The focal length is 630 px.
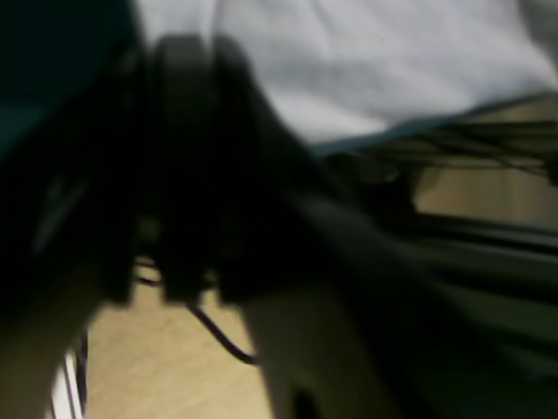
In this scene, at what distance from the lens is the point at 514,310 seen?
364mm

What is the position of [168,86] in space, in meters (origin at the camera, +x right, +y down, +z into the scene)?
(-0.017, -0.019, 0.095)

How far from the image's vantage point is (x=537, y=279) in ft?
1.162

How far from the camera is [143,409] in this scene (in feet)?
3.598

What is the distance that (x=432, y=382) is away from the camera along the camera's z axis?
58 millimetres

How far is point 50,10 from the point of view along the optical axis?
126 millimetres

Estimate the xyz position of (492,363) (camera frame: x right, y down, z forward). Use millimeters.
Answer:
(19, 13, 62)

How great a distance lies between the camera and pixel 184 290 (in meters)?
0.099

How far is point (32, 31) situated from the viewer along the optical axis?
0.408 ft

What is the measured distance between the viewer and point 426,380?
58mm

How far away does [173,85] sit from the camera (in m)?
0.095
